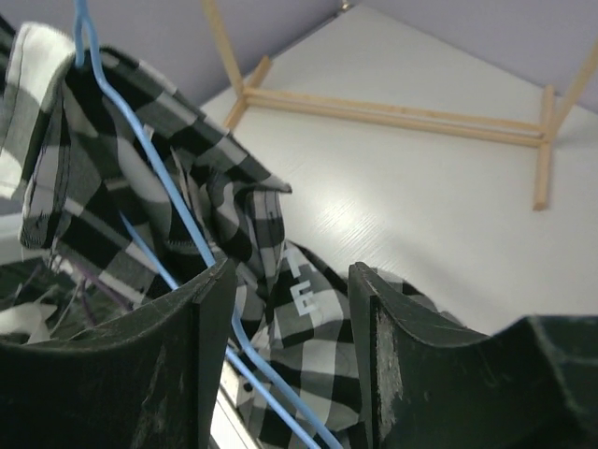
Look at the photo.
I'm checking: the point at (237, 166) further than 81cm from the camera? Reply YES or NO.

NO.

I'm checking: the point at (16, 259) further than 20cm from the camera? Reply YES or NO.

YES.

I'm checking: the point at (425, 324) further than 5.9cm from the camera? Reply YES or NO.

YES.

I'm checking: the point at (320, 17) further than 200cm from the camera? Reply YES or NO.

NO.

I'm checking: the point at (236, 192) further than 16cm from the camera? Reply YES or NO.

YES.

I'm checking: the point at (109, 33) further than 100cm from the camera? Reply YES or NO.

NO.

